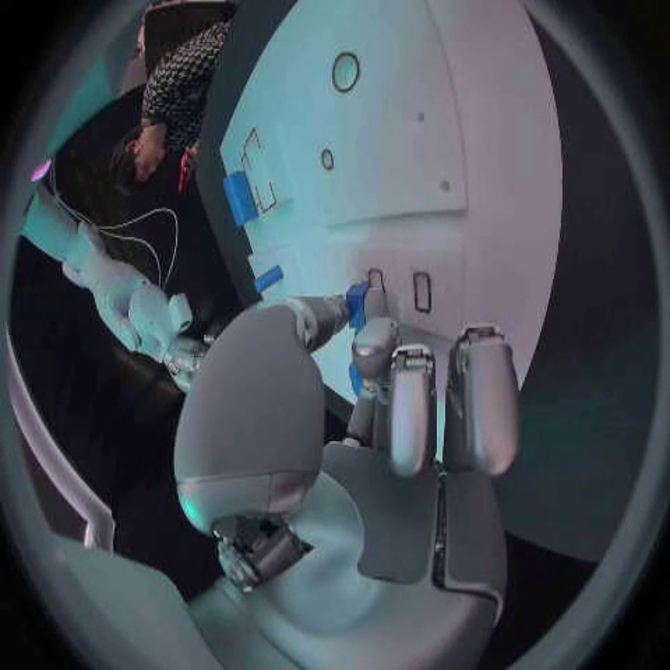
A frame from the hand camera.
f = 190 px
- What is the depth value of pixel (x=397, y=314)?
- The camera is 14.2 centimetres from pixel (x=397, y=314).
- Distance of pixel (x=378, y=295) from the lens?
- Pixel (x=378, y=295) sits about 13.1 centimetres away.
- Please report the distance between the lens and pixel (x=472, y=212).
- 7.8 centimetres, roughly.
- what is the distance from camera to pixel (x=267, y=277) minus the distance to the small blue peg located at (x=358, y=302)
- By about 8.5 centimetres.
